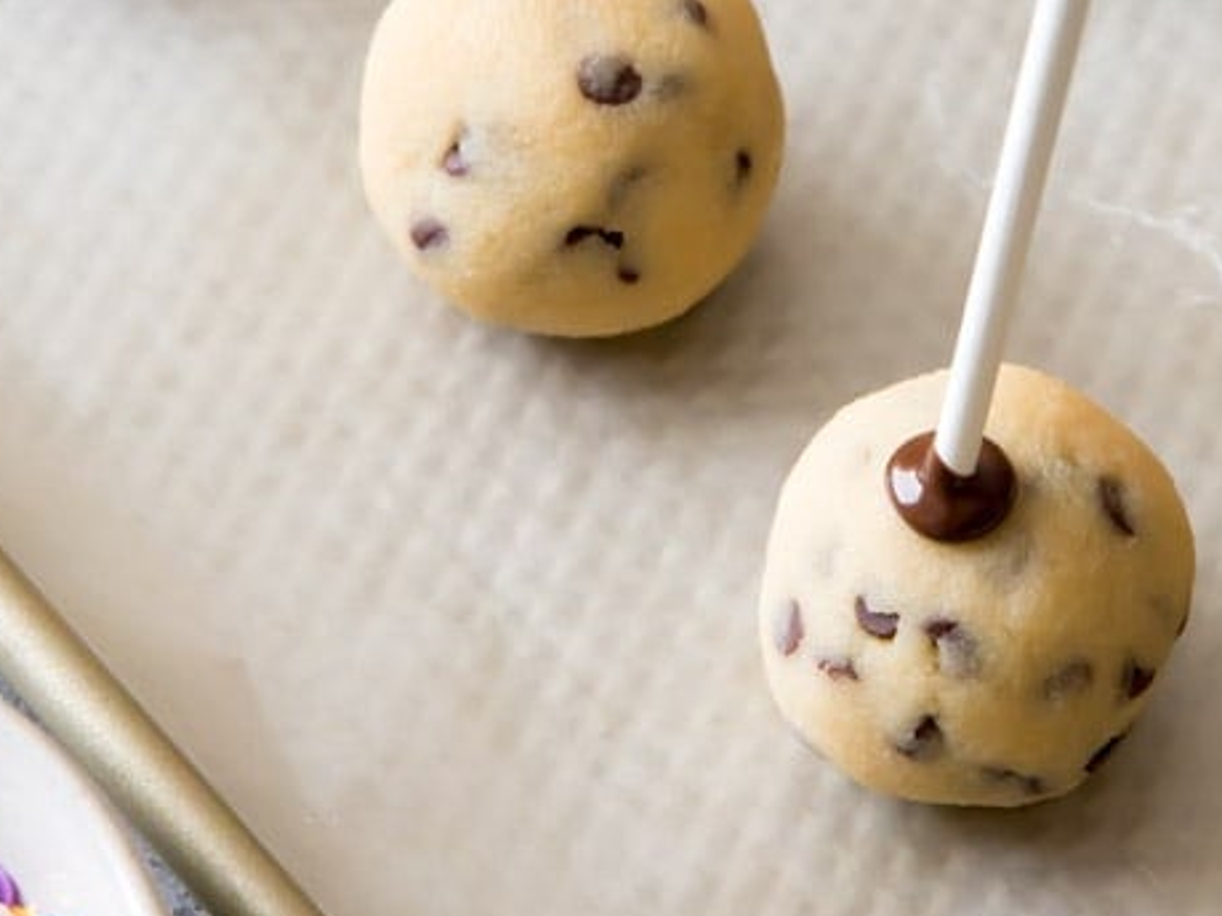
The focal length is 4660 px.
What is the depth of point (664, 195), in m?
0.397
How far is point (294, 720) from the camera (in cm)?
39.3
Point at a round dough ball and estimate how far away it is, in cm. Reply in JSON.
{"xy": [975, 611], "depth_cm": 37.7}
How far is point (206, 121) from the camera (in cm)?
42.0
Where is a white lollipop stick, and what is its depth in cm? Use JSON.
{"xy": [1058, 30], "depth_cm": 32.2}
